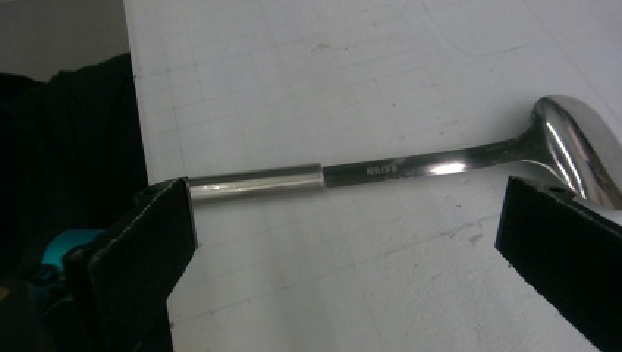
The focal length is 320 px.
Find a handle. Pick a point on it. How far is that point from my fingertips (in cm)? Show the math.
Where the fingertips would meet: pixel (335, 194), depth ≈ 11.2 cm
Handle: pixel (250, 185), depth ≈ 21.7 cm
Ahead = object depth - fingertip depth = 21.7 - 11.2 = 10.5 cm
Right of the fingertips ≈ -5.0 cm
Down from the fingertips ≈ 0.0 cm
Straight-line distance = sqrt(ahead^2 + right^2 + down^2) = sqrt(10.5^2 + (-5.0)^2 + 0.0^2) = 11.6 cm
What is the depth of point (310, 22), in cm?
29.0
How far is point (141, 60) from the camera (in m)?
0.269
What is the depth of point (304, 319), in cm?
19.6
